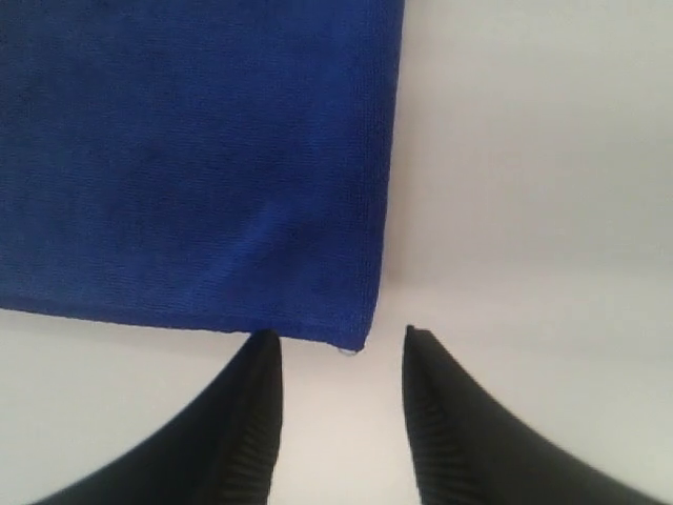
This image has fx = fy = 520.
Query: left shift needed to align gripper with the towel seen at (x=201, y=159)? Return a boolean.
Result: True
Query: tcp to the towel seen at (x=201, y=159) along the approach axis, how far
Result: 0.087 m
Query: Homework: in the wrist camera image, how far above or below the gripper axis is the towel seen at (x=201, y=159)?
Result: Up by 0.029 m
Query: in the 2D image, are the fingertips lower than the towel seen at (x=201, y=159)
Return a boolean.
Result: True
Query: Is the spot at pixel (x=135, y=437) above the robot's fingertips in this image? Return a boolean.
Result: False
